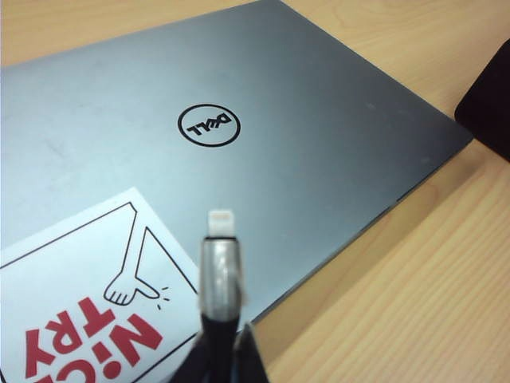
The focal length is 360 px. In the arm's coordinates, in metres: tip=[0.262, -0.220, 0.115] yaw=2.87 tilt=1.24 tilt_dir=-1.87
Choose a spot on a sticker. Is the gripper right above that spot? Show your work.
Sticker: at (100, 307)
Where the gripper would land: below the image
Offset right in the image: about -0.055 m
Offset up in the image: about 0.033 m
Image right, in the arm's axes = (cos(yaw), sin(yaw)) = (cos(2.87), sin(2.87)) = (-0.963, 0.268)
Image up, in the arm's axes = (-sin(yaw), cos(yaw)) = (-0.268, -0.963)
Move = offset right * image right + offset up * image up = -0.055 * (-0.963, 0.268) + 0.033 * (-0.268, -0.963) = (0.044, -0.047) m
Target = tip + move = (0.262, -0.220) + (0.044, -0.047) = (0.306, -0.267) m
Distance to move = sqrt(0.044^2 + (-0.047)^2) = 0.064 m
Lined up (within 0.02 m)? 0.064 >= 0.02, so no
